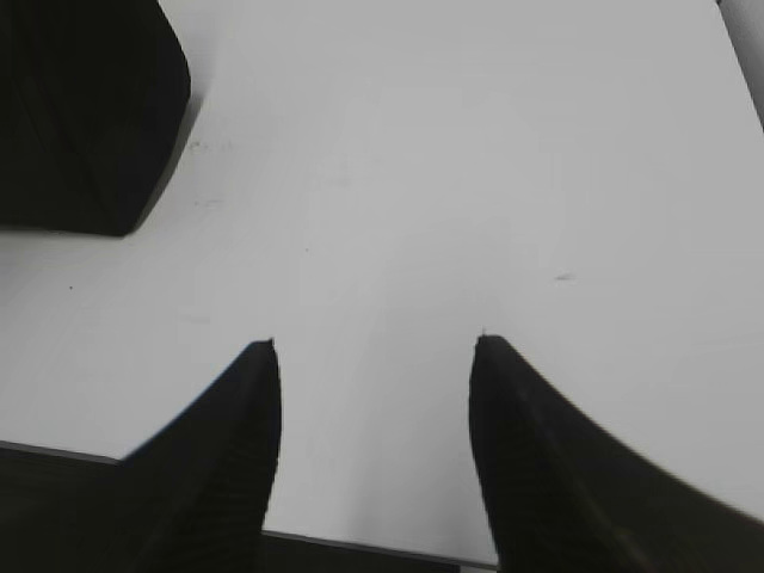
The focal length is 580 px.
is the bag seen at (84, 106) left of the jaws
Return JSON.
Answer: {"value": true}
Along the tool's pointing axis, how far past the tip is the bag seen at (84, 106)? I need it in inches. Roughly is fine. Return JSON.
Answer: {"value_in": 10}
